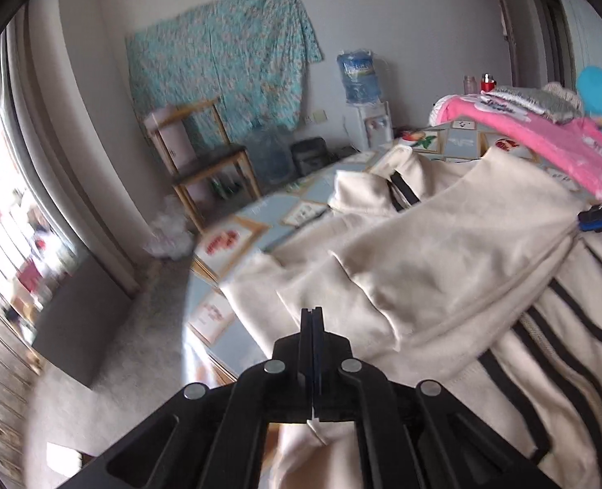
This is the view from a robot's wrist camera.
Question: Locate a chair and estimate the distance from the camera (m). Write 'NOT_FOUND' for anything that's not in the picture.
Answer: column 204, row 160, 1.204 m

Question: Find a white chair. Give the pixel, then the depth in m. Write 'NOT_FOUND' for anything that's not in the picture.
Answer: NOT_FOUND

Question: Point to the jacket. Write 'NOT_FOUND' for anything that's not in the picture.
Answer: column 450, row 242

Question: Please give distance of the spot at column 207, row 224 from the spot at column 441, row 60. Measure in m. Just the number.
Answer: 2.276

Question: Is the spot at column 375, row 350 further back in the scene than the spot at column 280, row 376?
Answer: yes

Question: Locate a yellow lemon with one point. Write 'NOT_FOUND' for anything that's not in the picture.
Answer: NOT_FOUND

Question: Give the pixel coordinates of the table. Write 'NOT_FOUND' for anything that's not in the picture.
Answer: column 242, row 230

